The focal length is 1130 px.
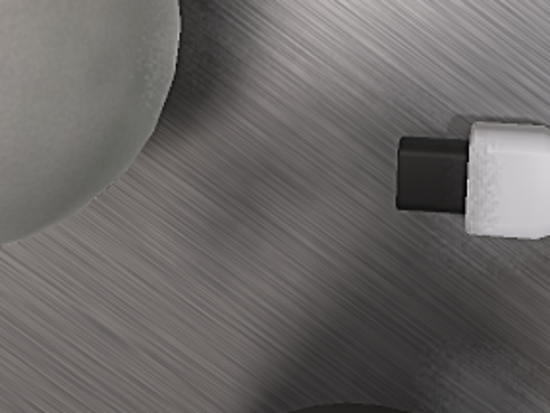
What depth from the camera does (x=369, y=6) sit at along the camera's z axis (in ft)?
0.605

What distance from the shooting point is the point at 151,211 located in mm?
203

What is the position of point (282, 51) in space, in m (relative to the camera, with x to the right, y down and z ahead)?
(0.001, -0.026, 0.190)

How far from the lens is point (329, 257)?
0.198 m

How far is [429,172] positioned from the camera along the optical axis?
18.1 cm

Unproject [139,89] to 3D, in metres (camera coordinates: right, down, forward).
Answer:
(-0.018, -0.016, 0.153)

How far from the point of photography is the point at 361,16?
0.185 metres

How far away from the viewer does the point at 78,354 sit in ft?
0.703

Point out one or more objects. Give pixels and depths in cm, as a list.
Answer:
- plug (495,178): 17.7 cm

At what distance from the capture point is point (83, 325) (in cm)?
21.2

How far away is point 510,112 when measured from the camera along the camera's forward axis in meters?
0.184
